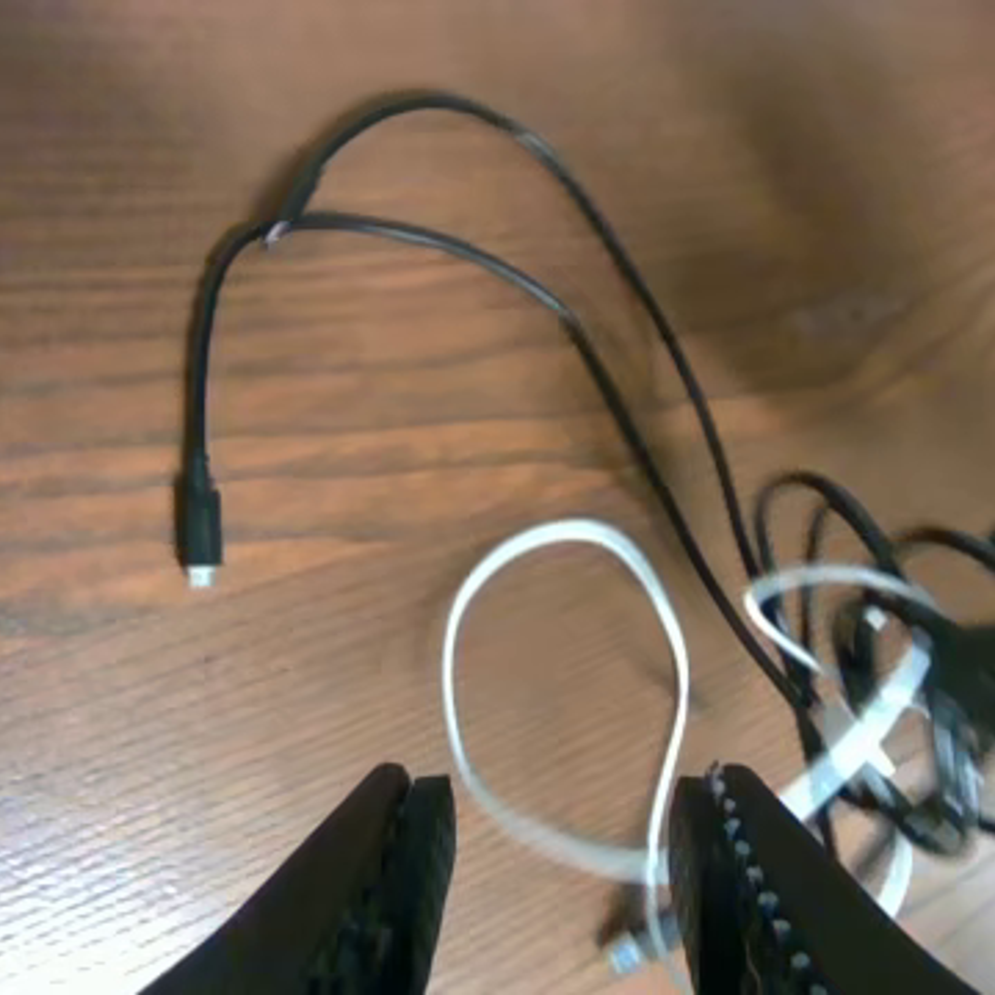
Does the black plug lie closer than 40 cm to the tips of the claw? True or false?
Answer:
true
